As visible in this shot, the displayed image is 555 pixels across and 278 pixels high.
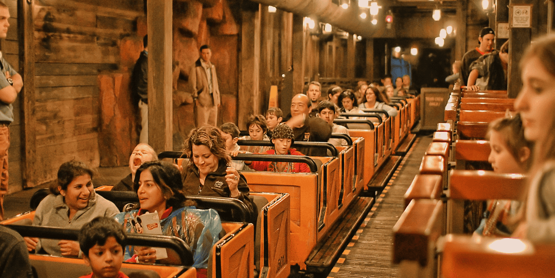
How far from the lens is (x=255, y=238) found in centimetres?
359

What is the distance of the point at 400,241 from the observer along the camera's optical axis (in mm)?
1302

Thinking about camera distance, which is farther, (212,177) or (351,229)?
(351,229)

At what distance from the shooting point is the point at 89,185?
3.30 meters

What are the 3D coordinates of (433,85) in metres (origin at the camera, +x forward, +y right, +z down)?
(30.19, 7.82, -2.68)

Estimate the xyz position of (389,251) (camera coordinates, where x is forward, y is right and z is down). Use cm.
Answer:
(524, 97, 98)

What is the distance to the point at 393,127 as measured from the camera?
10.7 metres

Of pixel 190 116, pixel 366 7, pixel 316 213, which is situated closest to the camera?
pixel 316 213

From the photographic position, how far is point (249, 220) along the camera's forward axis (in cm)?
323

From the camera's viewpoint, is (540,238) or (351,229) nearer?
(540,238)

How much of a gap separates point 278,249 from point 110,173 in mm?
4702

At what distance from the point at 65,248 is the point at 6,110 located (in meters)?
1.94

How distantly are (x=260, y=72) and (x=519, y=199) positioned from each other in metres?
9.71

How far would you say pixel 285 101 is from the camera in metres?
12.5

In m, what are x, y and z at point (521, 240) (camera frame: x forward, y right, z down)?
(1.08, 0.44, 0.18)

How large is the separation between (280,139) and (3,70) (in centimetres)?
220

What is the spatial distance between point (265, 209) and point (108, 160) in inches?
214

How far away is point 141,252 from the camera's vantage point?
9.55ft

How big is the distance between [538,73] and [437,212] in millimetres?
456

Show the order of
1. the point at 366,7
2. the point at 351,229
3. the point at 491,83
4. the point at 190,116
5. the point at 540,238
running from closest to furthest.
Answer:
the point at 540,238 < the point at 351,229 < the point at 491,83 < the point at 190,116 < the point at 366,7

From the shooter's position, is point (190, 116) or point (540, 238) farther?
point (190, 116)

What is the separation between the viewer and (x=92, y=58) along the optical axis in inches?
319

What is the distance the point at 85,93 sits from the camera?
26.3ft
